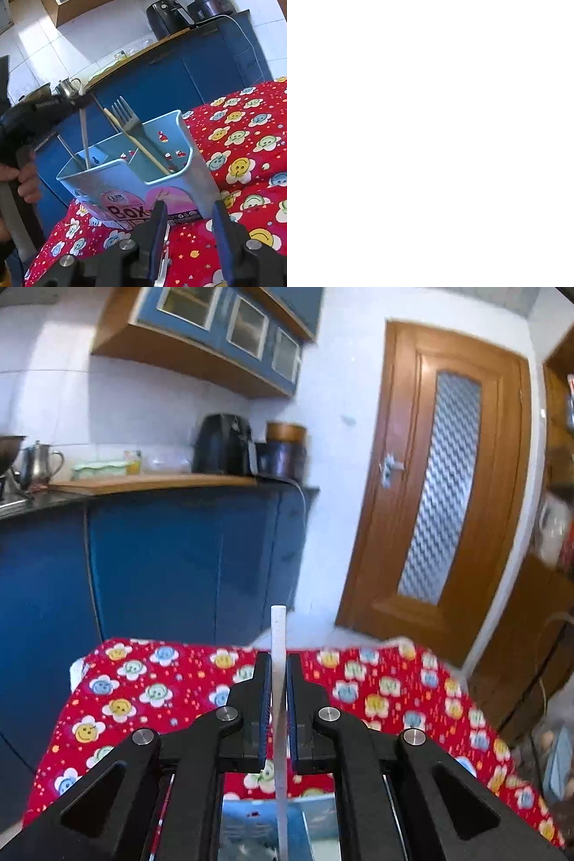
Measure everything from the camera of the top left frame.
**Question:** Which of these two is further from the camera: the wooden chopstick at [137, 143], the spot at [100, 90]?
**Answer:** The farther one is the spot at [100, 90].

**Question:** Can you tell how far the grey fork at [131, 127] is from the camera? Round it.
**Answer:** It's 24 centimetres away.

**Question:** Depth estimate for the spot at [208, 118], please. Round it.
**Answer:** The depth is 40 centimetres.

